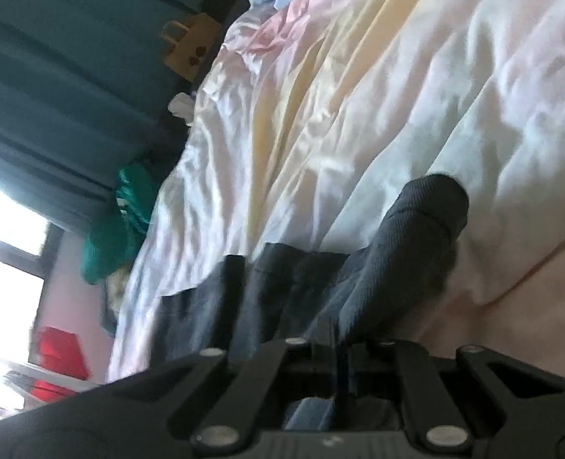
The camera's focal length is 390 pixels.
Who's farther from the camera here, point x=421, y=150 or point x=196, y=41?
point x=196, y=41

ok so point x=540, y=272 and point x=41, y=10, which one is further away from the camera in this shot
point x=41, y=10

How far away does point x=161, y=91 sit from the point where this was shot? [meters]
1.61

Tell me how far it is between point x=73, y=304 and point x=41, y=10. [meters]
1.36

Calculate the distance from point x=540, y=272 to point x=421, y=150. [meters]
0.11

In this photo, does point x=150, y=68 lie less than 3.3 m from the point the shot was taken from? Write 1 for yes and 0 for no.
1

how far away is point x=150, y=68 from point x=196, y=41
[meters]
0.30

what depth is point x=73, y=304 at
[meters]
1.64

